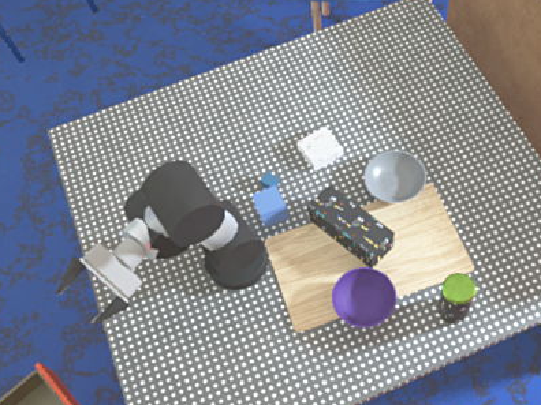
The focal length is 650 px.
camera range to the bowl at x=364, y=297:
1.35 meters.
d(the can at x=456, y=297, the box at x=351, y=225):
0.28 meters.
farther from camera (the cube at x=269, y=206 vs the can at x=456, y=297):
The cube.
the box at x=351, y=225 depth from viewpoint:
1.37 meters.
